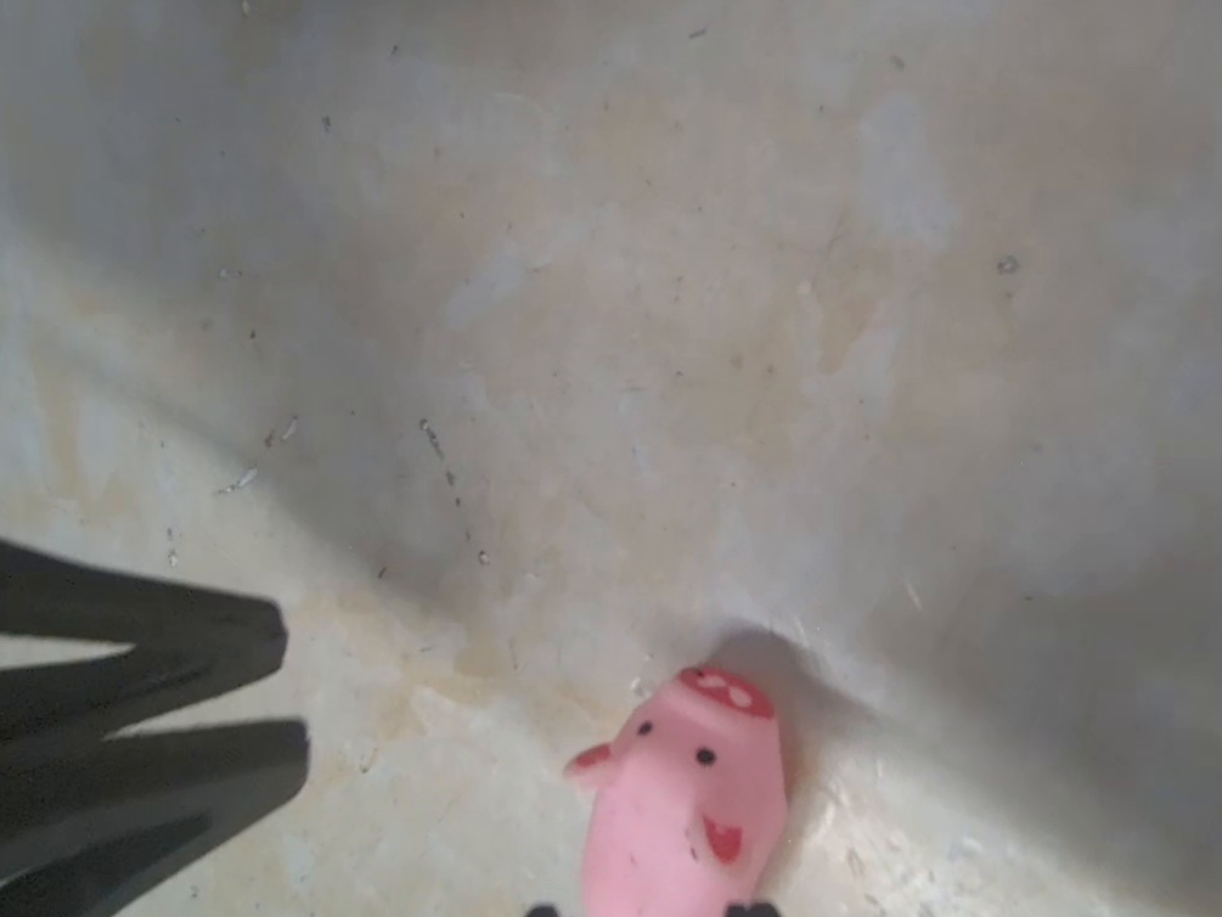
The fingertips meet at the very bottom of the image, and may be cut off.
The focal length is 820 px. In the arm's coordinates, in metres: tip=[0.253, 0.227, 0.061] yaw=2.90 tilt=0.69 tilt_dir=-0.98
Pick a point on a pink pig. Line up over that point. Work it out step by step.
Pink pig: pixel (688, 768)
Where the gripper would land: (841, 762)
Offset right in the picture ≈ -0.015 m
Offset up in the picture ≈ 0.005 m
Picture right, in the arm's axes = (cos(yaw), sin(yaw)) = (cos(2.90), sin(2.90)) = (-0.971, 0.239)
Picture up, in the arm's axes = (-sin(yaw), cos(yaw)) = (-0.239, -0.971)
Move = offset right × picture right + offset up × picture up = -0.015 × (-0.971, 0.239) + 0.005 × (-0.239, -0.971) = (0.013, -0.008) m
Goal = tip + move = (0.253, 0.227) + (0.013, -0.008) = (0.266, 0.219) m
Length of the move = √(0.013² + (-0.008)²) = 0.015 m
Lined up to begin with (within 0.02 m)? 0.015 < 0.02, so yes
